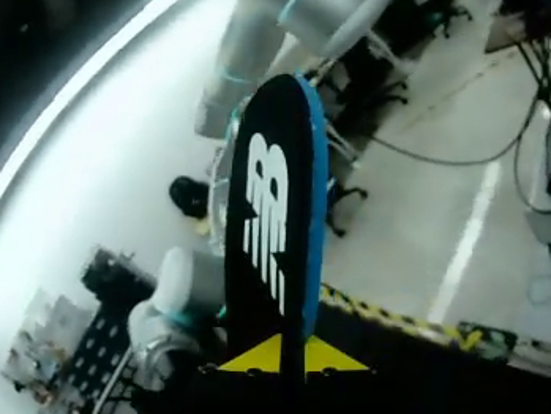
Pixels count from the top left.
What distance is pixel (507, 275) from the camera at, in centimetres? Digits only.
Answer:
108.9
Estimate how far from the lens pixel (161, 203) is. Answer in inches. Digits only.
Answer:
117.9
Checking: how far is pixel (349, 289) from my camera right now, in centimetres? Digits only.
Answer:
191.0
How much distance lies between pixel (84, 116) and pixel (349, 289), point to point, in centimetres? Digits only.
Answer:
276.6
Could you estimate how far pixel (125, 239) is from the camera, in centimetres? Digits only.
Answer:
283.3
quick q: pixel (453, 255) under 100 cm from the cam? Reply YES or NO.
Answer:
NO.
